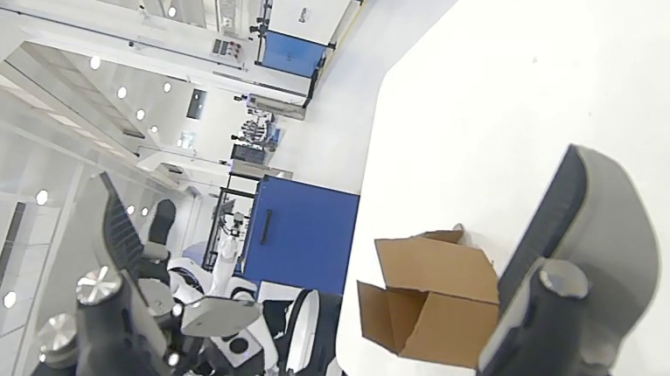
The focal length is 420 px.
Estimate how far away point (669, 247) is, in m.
0.247
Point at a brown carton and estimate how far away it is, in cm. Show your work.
Pixel: (432, 293)
Endpoints: (428, 234), (428, 362)
Size in the image = 362 − 234 = 128 px
Actual size ≈ 11.7 cm
Distance = focal length × actual size / size in the image = 420 × 11.7 / 128 = 38.4 cm
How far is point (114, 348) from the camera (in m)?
0.071
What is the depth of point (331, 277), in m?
1.662
